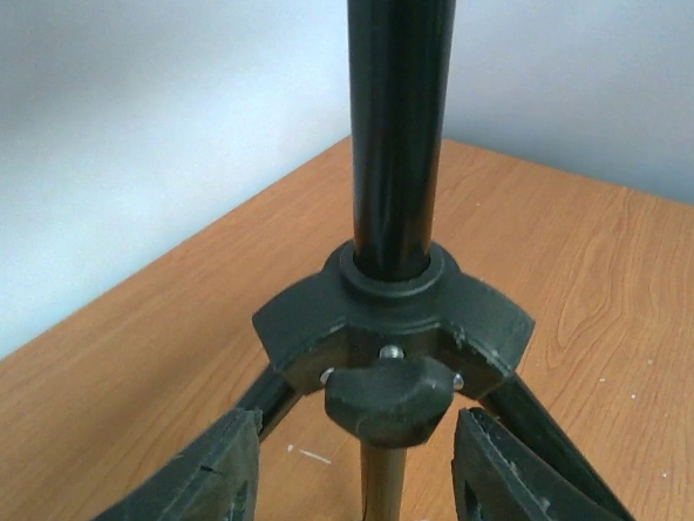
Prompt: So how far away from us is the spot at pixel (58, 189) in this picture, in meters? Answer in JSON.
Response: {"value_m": 0.386}

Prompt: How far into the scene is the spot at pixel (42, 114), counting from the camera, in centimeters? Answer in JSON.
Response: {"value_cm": 35.7}

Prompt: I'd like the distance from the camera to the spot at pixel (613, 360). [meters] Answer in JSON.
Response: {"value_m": 0.368}

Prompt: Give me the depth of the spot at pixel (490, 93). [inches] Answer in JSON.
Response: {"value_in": 25.8}

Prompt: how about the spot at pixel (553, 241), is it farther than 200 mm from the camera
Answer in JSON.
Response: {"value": true}

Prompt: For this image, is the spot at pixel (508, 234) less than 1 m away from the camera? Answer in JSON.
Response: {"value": true}

